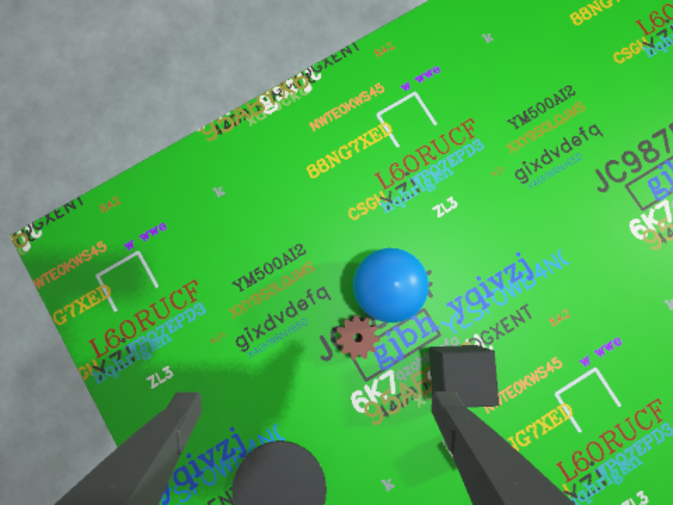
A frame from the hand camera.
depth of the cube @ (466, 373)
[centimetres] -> About 34.1 centimetres
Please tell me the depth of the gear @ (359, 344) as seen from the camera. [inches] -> About 14.5 inches
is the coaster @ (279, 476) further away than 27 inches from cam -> Nope
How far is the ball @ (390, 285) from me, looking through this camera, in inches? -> About 12.9 inches
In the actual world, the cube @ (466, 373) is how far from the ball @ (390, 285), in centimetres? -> About 10.1 centimetres
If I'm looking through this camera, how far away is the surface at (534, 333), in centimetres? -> About 39.1 centimetres
